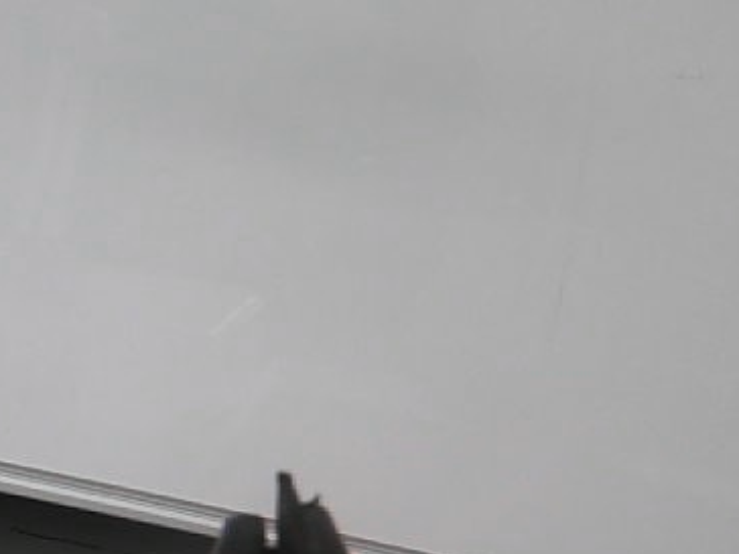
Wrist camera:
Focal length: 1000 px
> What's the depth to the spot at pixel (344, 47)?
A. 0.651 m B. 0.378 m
B
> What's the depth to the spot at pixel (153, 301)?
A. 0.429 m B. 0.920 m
A
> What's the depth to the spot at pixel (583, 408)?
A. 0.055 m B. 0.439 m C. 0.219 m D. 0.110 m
B
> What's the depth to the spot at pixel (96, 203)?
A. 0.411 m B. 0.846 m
A
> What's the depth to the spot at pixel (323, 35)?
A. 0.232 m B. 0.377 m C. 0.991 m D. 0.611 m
B
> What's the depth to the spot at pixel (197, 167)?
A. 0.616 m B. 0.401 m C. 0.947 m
B
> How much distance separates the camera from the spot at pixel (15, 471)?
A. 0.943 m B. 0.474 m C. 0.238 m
B
